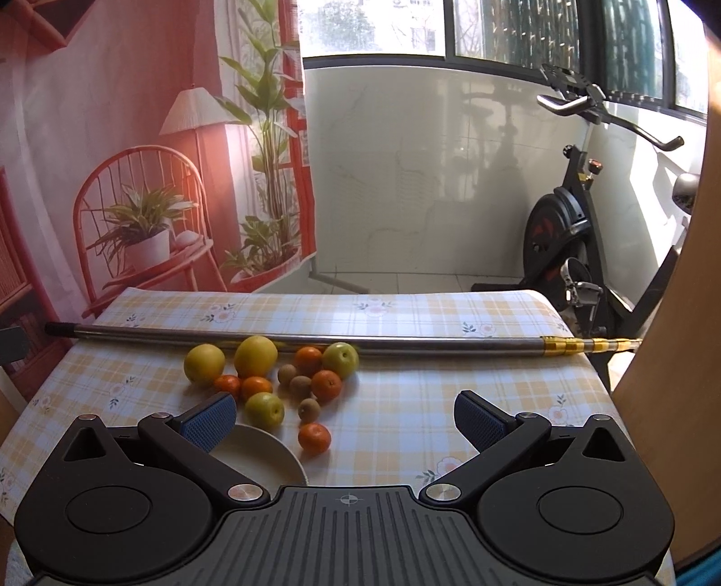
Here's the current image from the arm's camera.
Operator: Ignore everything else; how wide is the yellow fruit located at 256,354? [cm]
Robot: 5.7
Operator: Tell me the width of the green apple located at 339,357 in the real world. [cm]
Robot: 4.7
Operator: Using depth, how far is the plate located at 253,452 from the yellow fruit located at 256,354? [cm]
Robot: 13.1
